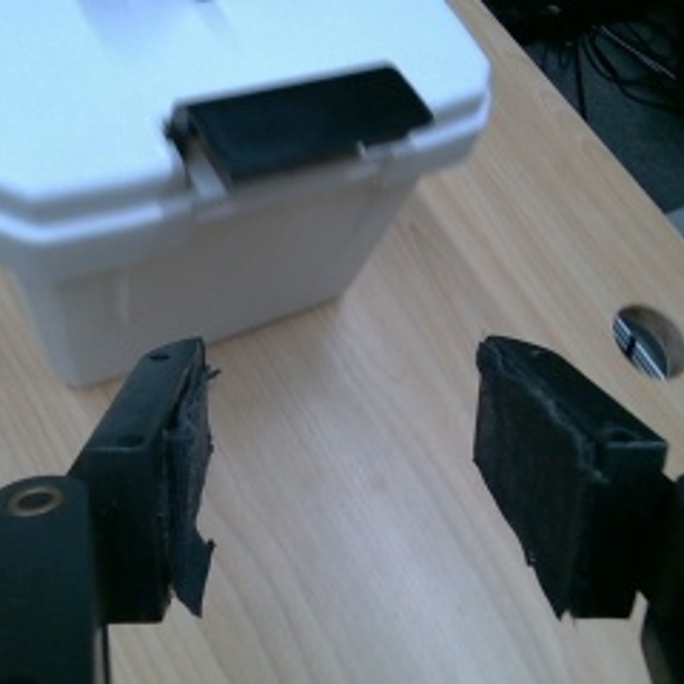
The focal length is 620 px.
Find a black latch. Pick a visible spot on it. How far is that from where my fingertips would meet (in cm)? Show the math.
Where the fingertips would meet: pixel (338, 377), depth ≈ 11.2 cm
Black latch: pixel (272, 132), depth ≈ 17.4 cm
Forward = object depth - fingertip depth = 17.4 - 11.2 = 6.2 cm
Right of the fingertips ≈ -1.4 cm
Down from the fingertips ≈ -6.5 cm
Distance = √(forward² + right² + down²) = √(6.2² + (-1.4)² + (-6.5)²) = 9.1 cm
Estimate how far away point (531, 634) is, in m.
0.274
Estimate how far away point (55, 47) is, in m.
0.184
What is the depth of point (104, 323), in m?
0.233
